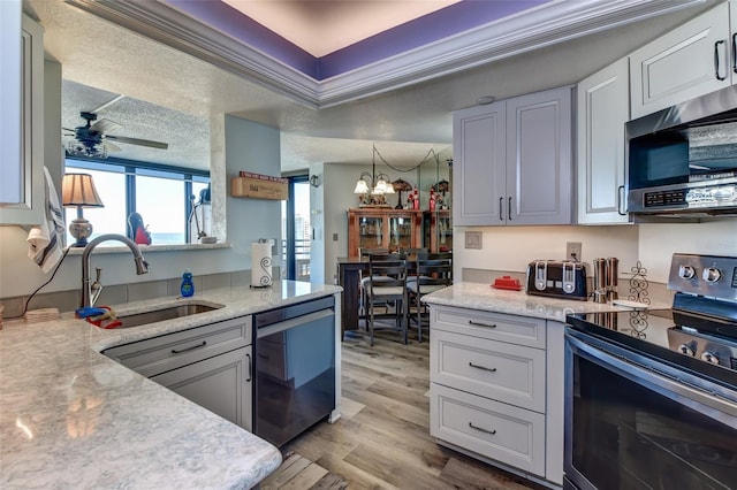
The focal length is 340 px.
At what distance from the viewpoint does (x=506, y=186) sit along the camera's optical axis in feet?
7.20

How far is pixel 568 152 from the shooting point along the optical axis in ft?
6.50

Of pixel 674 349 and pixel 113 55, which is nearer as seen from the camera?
pixel 674 349

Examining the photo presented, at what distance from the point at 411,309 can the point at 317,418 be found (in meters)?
2.97

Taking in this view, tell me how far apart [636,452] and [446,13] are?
2126 millimetres

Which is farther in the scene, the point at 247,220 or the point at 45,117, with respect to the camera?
the point at 247,220

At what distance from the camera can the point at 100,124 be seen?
331 centimetres

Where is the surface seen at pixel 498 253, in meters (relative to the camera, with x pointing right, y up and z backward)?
(0.94, -0.06, -2.47)

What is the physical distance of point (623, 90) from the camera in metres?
1.68

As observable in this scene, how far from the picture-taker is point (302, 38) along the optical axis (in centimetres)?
213

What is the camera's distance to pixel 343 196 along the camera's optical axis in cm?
570

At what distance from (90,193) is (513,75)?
2.86 m

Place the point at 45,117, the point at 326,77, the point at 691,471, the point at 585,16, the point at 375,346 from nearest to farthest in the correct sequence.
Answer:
the point at 691,471
the point at 585,16
the point at 45,117
the point at 326,77
the point at 375,346

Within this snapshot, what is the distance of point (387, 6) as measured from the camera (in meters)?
1.88

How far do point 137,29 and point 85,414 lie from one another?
1560mm

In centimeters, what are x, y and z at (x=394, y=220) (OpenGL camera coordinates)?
(42, 40, -550)

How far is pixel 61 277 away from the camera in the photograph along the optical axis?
1.68 meters

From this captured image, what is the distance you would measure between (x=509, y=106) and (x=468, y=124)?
28cm

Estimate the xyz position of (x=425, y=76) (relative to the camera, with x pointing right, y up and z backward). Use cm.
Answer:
(32, 95, -191)

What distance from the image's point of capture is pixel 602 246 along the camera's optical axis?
6.84 feet

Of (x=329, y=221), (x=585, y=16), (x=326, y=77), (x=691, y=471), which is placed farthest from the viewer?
(x=329, y=221)

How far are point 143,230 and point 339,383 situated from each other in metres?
1.73

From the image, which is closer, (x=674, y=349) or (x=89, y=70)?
(x=674, y=349)
